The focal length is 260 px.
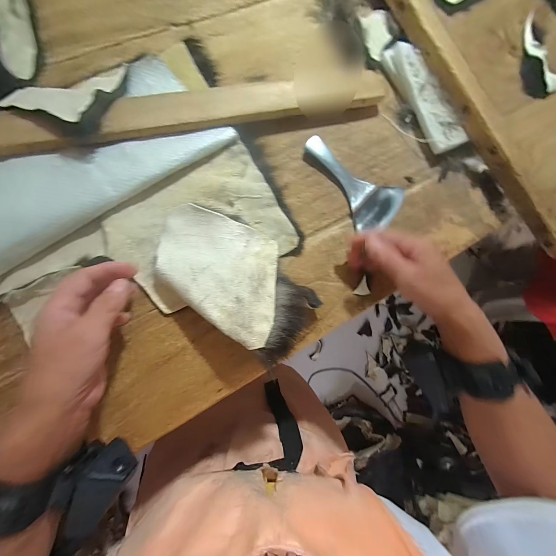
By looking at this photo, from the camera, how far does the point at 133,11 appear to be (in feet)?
1.060

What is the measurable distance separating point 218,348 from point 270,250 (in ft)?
0.402

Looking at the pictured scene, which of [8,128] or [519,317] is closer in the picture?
[8,128]

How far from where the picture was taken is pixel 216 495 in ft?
0.757

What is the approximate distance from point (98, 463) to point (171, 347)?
0.108 metres

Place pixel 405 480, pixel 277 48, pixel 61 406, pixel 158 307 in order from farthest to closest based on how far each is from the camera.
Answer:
pixel 405 480 > pixel 277 48 > pixel 158 307 > pixel 61 406

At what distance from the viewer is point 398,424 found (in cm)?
127.7

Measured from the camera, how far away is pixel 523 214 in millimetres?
329

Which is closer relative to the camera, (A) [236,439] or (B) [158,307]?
(B) [158,307]

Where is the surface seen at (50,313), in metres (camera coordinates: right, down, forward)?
(-0.168, 0.026, 0.191)

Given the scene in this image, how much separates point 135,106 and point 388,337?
4.405 ft

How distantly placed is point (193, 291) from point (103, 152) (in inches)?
6.85

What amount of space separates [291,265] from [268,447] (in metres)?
0.252

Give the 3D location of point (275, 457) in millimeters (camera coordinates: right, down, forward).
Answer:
(-4, 238, 343)

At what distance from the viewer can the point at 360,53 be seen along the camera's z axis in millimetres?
344

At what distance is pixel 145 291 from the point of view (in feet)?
0.910

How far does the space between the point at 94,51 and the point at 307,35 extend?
265 mm

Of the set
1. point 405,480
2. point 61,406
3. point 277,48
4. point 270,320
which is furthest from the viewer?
point 405,480

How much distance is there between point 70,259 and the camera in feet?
0.861

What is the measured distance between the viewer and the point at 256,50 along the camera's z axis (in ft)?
1.088

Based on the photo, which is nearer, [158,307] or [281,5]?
[158,307]

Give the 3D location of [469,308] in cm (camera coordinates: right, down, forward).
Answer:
(17.7, 2.9, 23.9)

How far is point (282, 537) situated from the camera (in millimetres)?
185
